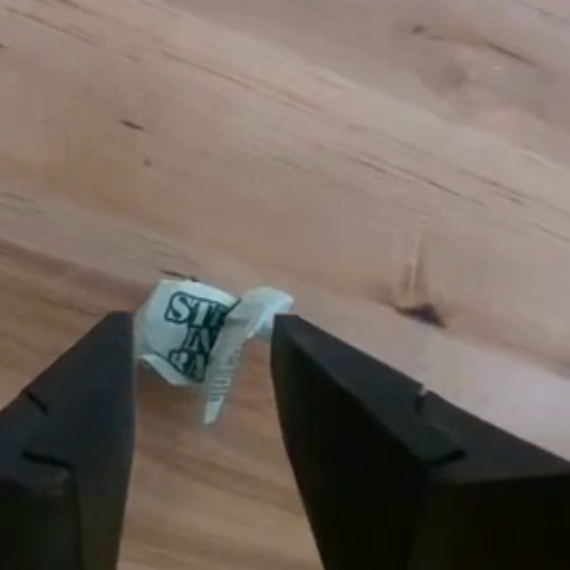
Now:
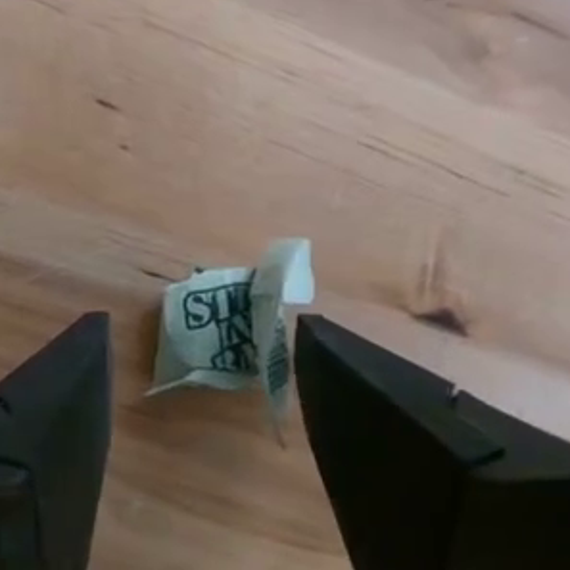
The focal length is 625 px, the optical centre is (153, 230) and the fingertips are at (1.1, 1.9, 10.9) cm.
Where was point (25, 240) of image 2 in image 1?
[61, 244]
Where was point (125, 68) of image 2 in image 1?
[149, 93]
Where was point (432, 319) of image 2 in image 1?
[414, 313]
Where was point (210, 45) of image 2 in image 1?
[222, 73]
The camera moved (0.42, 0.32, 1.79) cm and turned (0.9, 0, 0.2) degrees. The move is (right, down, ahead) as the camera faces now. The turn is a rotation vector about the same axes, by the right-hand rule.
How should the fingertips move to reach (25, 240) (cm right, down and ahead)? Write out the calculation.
In image 1: (61, 244)
Lens distortion: small
With the camera's turn undone = (61, 244) rotated by (-0.9, 0, -0.2) degrees = (61, 254)
Parallax in x = 61 - 25 = 36 px
Pixels from centre = 61 - 153 = -92 px
Depth = (focal length * move right - pixels from centre * move ahead) / parallax = (625 * 0.42 - (-92) * 1.79) / 36 = (262.5 - (-164.68)) / 36 = 427.18 / 36 = 11.9 cm
Right of the camera = (x - centre x) * depth / focal length = (25 - 153) * 11.9 / 625 = -2.4 cm
Down from the camera = (y - centre y) * depth / focal length = (240 - 230) * 11.9 / 625 = 0.2 cm
From the fingertips = (right, down, depth) - fingertips = (-2.4, 0.2, 11.9) - (1.1, 1.9, 10.9) = (-3.5, -1.7, 1.0) cm
Is that point where the fingertips would close? maybe
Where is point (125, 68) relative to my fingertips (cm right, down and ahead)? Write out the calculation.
In image 1: (149, 93)
Lens distortion: small
With the camera's turn undone = (149, 93) rotated by (-0.9, 0, -0.2) degrees = (149, 103)
Parallax in y = 103 - 68 = 35 px
Pixels from centre = 103 - 230 = -127 px
Depth = (focal length * move down - pixels from centre * move ahead) / parallax = (625 * 0.32 - (-127) * 1.79) / 35 = (200 - (-227.33)) / 35 = 427.33 / 35 = 12.2 cm
Right of the camera = (x - centre x) * depth / focal length = (125 - 153) * 12.2 / 625 = -0.5 cm
Down from the camera = (y - centre y) * depth / focal length = (68 - 230) * 12.2 / 625 = -3.2 cm
From the fingertips = (right, down, depth) - fingertips = (-0.5, -3.2, 12.2) - (1.1, 1.9, 10.9) = (-1.6, -5.1, 1.3) cm
Is that point where the fingertips would close? no
